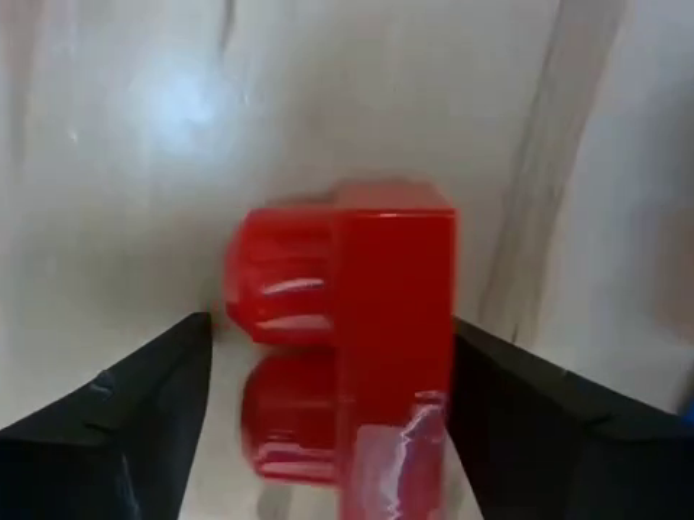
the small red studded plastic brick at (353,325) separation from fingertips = 3.2 centimetres
